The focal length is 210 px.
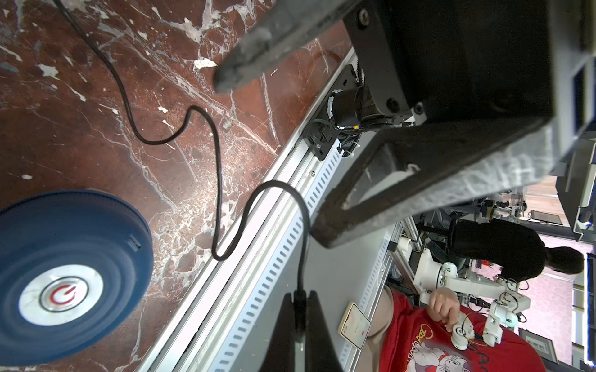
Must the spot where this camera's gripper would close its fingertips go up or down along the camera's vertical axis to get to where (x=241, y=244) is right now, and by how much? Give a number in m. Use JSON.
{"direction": "down", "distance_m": 0.032}

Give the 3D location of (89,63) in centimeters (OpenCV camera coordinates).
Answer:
(-18.5, -10.2, 18.6)

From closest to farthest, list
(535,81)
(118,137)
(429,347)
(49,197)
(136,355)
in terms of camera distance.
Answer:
(535,81), (49,197), (118,137), (136,355), (429,347)

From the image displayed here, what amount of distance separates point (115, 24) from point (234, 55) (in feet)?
0.789

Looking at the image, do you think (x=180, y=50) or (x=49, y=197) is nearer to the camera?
(x=49, y=197)

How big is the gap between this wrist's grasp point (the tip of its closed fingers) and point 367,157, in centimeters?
7.2

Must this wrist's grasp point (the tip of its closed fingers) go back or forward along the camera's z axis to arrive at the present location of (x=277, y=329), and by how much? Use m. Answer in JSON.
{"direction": "back", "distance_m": 0.023}

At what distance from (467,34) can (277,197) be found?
0.982ft

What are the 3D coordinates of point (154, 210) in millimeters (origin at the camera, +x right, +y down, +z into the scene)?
(-157, 26, 231)

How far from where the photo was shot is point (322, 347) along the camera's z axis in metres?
0.064

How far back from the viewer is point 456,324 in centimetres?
67.3

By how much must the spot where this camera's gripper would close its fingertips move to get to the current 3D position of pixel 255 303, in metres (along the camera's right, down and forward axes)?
(-0.065, 0.127, 0.239)

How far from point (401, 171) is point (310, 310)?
0.079 m

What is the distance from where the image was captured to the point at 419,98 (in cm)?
10.0

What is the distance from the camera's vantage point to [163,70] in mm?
224

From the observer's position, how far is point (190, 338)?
0.887 feet

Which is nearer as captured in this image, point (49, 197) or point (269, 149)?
point (49, 197)

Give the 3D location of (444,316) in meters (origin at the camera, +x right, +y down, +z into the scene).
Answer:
(0.495, 0.412, 0.697)

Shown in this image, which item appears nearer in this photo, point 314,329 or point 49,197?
point 314,329

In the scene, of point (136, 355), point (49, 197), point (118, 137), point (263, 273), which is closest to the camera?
point (49, 197)

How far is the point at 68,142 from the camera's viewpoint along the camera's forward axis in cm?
18.2

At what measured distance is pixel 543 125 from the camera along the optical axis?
6.2 centimetres

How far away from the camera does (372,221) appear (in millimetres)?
69

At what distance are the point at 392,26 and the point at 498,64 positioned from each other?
0.042 meters

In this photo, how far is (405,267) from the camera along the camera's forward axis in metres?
0.762

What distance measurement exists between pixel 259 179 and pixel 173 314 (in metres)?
0.193

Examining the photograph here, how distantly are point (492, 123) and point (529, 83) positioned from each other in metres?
0.013
